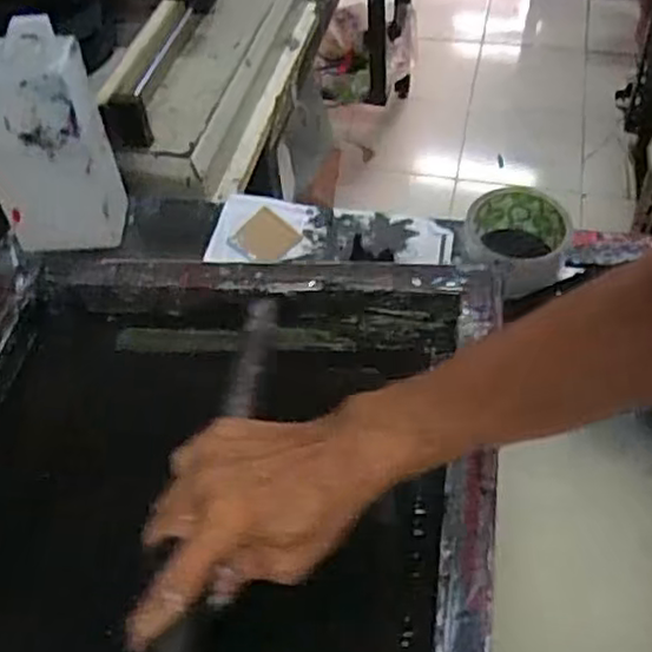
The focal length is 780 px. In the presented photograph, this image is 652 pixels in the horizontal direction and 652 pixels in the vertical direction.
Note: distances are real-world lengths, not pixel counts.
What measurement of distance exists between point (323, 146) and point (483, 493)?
1.36m

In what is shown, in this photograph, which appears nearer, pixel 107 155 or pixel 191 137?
pixel 107 155

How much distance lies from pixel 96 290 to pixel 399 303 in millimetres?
246

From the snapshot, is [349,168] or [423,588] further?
[349,168]

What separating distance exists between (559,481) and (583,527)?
34 millimetres

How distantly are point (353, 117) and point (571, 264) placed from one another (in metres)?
1.21

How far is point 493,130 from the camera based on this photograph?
2.05 meters

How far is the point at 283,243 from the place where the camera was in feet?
2.29

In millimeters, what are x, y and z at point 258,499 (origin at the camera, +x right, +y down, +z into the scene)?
(-34, 85, 399)

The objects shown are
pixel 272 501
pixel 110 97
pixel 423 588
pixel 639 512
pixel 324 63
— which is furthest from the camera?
pixel 324 63

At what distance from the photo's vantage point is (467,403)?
1.399 ft

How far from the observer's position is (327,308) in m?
0.59

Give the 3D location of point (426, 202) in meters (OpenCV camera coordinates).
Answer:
(0.258, -0.322, 1.988)

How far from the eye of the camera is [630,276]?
0.43 m

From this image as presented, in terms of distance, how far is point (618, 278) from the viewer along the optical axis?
1.407ft

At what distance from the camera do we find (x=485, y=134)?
80.27 inches

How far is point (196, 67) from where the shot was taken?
884 mm

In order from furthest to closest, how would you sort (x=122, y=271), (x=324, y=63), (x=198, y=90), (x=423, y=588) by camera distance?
(x=324, y=63)
(x=198, y=90)
(x=122, y=271)
(x=423, y=588)

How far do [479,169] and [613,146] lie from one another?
33.5 centimetres

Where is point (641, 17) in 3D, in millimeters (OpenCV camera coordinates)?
(851, -833, 2027)

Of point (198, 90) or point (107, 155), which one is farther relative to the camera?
point (198, 90)

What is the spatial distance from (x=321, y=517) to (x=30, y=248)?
43.3cm

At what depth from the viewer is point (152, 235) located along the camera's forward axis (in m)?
0.74
